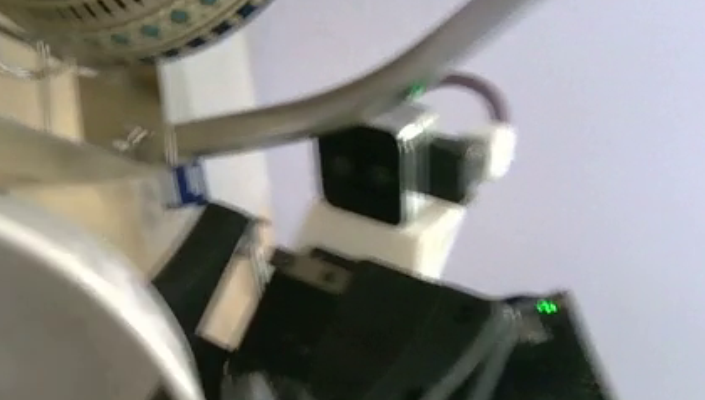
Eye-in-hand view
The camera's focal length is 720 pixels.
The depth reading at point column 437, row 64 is twenty-one centimetres.
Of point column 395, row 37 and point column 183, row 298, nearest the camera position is point column 183, row 298.
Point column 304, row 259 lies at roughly twenty-eight centimetres from the camera.
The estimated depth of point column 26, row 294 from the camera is fourteen centimetres.
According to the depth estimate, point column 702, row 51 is sixty-eight centimetres from the camera.
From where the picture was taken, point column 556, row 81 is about sixty-nine centimetres away.
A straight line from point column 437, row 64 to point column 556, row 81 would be fifty-one centimetres long.
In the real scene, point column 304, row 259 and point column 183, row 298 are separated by five centimetres, point to point.
